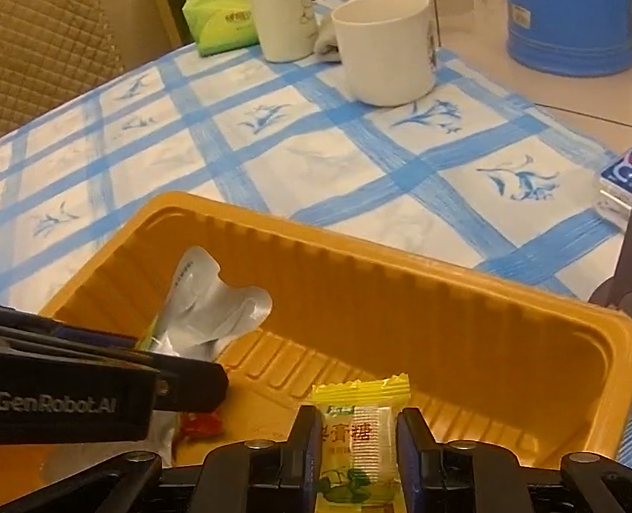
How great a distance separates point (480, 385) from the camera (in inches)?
8.96

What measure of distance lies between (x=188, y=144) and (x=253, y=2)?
18.9 centimetres

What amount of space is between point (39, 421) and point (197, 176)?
0.36 meters

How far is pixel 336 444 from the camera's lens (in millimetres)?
134

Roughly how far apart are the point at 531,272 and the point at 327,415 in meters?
0.20

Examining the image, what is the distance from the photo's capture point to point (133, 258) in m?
0.30

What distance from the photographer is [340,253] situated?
0.24m

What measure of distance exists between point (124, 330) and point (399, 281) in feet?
0.54

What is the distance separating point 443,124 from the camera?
1.380 ft

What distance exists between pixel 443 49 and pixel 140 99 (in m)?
0.36

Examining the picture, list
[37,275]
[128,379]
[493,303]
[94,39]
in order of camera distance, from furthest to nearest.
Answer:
[94,39]
[37,275]
[493,303]
[128,379]

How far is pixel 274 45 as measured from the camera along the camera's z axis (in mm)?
581

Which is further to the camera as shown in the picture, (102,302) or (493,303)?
(102,302)

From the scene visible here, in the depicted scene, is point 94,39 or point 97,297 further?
point 94,39

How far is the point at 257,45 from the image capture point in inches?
26.01

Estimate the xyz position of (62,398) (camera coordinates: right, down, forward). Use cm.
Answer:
(-5.5, 2.9, 10.5)

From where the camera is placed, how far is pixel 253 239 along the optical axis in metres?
0.28

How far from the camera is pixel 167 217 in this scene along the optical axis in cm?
31.2

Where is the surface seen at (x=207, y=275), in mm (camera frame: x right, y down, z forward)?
(-42, 7, 209)

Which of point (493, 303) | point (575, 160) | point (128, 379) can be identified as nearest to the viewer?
point (128, 379)

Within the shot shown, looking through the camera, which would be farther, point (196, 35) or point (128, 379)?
point (196, 35)

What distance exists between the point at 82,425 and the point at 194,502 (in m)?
0.05

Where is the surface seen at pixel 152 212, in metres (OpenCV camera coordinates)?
(-0.095, -0.026, 0.310)
